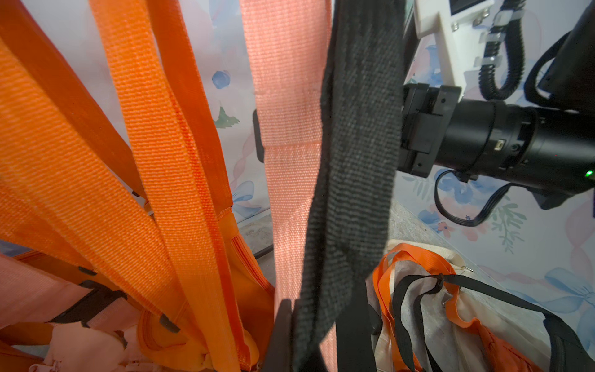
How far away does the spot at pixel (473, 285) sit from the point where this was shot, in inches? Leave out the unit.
16.0
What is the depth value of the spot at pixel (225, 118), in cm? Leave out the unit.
39.4
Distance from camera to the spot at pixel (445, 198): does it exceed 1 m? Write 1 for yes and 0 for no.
0
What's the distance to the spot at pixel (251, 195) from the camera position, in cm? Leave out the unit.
54.9
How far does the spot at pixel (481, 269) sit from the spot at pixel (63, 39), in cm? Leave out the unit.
93.3
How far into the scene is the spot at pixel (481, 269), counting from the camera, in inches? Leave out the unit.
22.8
